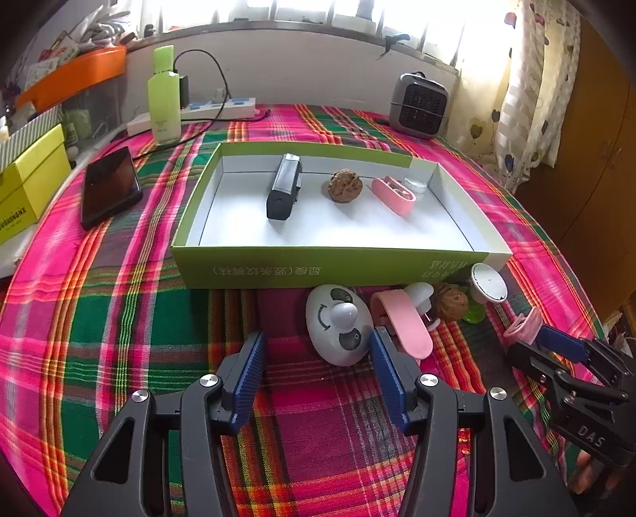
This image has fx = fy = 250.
The pink clip located at (x=394, y=195) lies at roughly 0.209 metres from the camera.
Checking the spot at pixel (x=336, y=446) against the walnut located at (x=345, y=186), the one with less depth is the spot at pixel (x=336, y=446).
The range from the camera to the power strip located at (x=207, y=111) is 0.328 metres.
From where the picture was taken, the green bottle located at (x=163, y=96) is about 0.220 metres away.
The estimated depth of the white egg-shaped gadget located at (x=338, y=324) from the camera is 0.113 metres.
The camera sees the green box lid located at (x=318, y=267) at a depth of 0.133 metres.
The distance separating the green bottle located at (x=163, y=96) and the green box lid located at (x=318, y=267) is roughly 0.328 metres.
